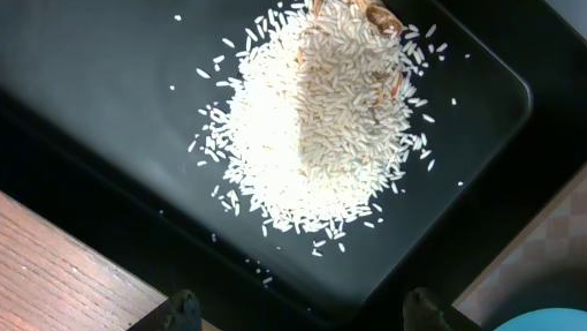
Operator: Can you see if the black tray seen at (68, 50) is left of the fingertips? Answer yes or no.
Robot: yes
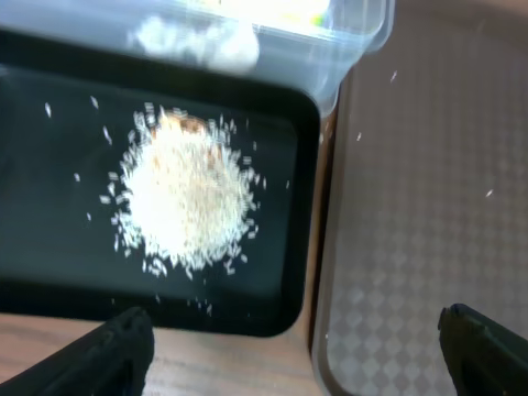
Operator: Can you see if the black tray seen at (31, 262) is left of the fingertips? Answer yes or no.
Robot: yes
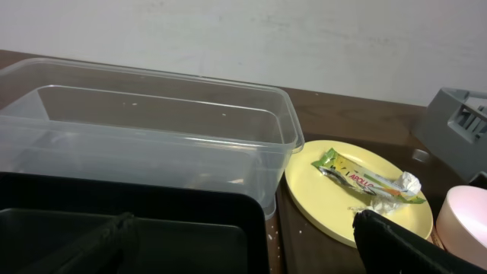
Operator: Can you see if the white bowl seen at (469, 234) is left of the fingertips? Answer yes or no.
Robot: no
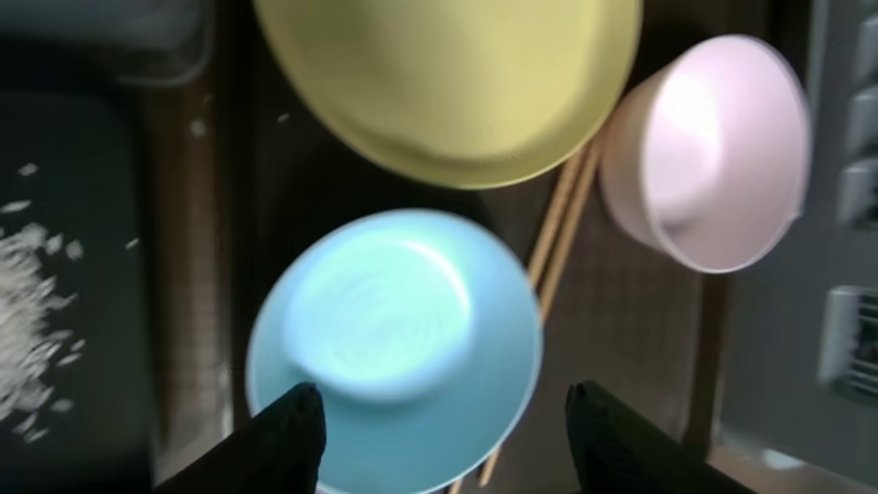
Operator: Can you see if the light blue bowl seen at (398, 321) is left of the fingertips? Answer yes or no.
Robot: yes
